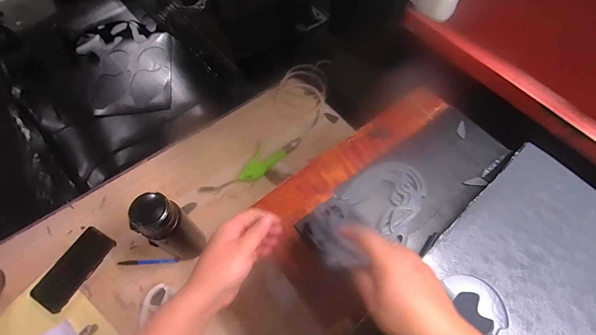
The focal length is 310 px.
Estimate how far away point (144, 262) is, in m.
0.657
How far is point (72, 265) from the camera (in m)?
0.648
